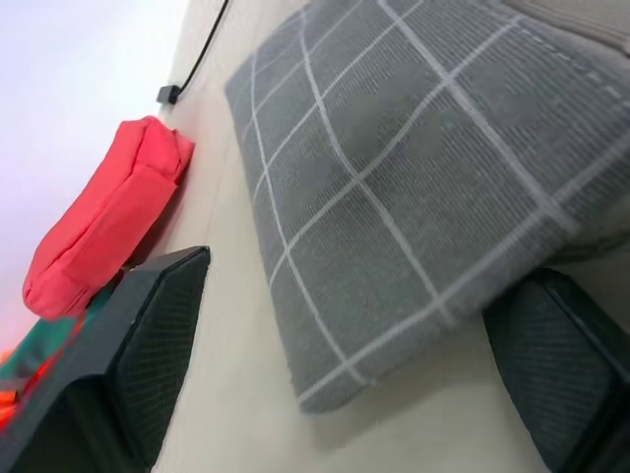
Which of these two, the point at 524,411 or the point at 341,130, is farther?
the point at 341,130

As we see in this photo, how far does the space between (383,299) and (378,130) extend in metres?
0.045

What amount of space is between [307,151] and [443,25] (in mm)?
53

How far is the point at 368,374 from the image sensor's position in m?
0.091

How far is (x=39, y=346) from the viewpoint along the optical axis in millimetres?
423

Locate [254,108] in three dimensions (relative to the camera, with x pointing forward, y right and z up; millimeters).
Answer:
(173, -26, 57)

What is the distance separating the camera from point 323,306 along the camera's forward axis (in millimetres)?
106

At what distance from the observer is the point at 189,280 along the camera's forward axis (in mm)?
85

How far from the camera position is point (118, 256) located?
13.04 inches

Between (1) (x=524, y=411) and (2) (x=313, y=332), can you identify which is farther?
(2) (x=313, y=332)

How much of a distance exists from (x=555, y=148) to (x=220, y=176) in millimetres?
239

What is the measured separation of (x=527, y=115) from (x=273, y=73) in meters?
0.122

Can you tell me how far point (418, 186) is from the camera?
91mm

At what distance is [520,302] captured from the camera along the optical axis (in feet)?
0.247

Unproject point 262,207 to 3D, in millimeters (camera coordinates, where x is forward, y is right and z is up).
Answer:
(145, -19, 11)

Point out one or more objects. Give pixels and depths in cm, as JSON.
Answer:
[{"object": "pouch", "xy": [413, 177], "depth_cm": 9.3}]

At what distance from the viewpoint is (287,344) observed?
0.380 feet

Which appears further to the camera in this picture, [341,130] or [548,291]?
[341,130]
